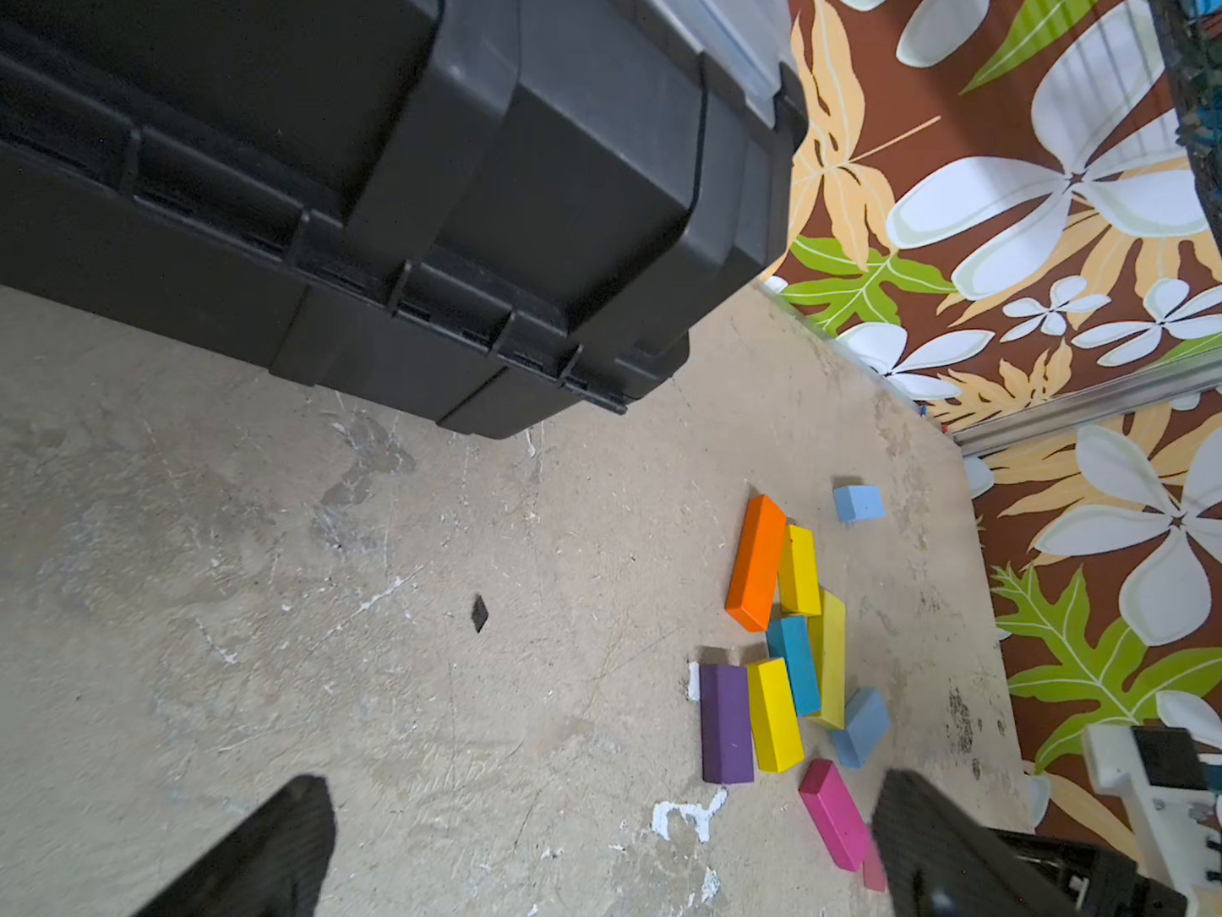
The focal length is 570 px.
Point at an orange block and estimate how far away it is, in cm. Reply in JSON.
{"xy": [762, 544], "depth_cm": 39.7}
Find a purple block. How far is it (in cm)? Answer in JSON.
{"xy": [722, 681], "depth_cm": 33.6}
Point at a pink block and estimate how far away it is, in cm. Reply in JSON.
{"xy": [824, 791], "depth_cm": 37.3}
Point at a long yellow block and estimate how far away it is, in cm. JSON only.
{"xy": [824, 625], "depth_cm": 42.3}
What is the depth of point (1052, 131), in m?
0.423
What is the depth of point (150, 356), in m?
0.203
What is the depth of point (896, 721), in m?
0.483
